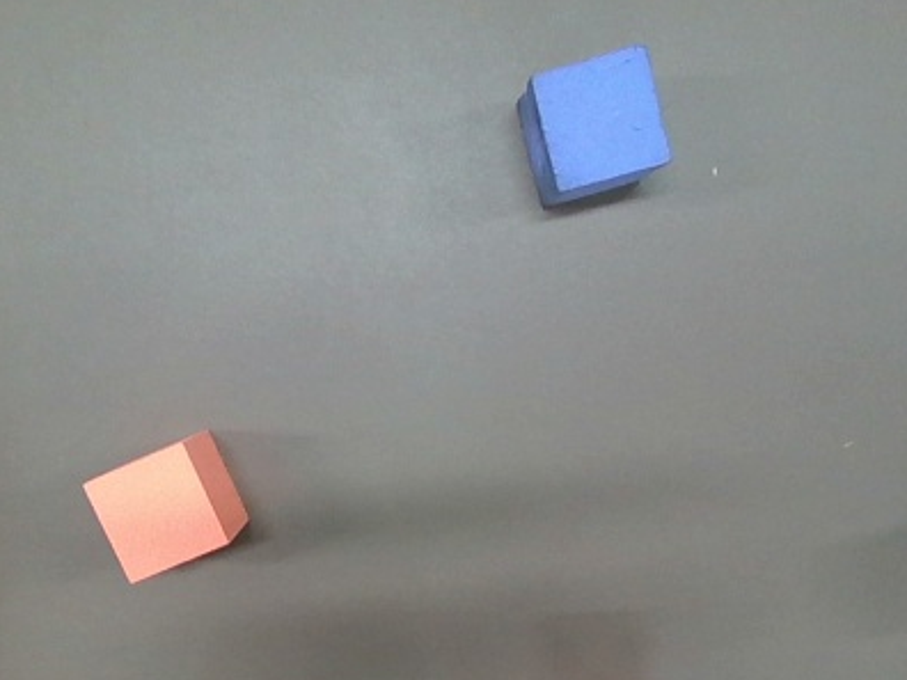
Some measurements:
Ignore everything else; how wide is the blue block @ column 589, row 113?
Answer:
Approx. 6.7 cm
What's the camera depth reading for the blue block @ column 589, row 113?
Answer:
Approx. 44.0 cm
